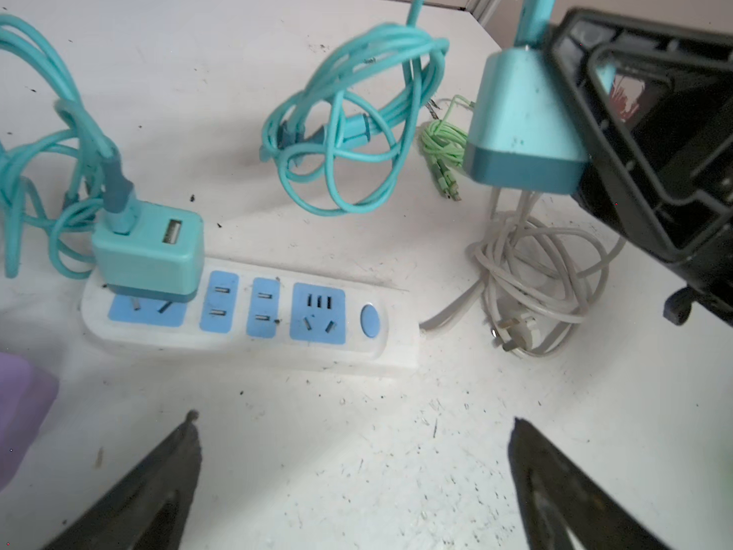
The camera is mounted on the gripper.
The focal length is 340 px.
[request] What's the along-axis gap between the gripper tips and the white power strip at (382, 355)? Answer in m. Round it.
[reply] Roughly 0.09 m ahead of the tips.
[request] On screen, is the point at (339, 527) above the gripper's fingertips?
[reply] No.
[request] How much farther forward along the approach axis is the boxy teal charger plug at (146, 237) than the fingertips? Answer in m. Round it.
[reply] It's 0.07 m.
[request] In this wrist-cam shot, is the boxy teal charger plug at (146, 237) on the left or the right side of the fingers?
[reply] I'm going with left.
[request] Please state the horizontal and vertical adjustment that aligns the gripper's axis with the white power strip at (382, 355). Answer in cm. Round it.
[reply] Move 2 cm right and 6 cm down.
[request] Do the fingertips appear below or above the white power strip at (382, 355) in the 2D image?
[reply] In the 2D image, the fingertips are below the white power strip at (382, 355).
